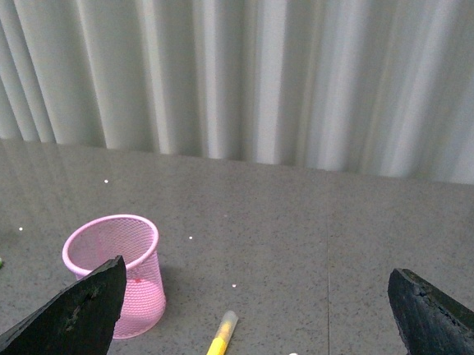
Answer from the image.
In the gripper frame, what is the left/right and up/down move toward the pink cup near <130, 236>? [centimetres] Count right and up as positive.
-11.8, -13.9
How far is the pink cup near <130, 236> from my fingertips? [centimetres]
27.7
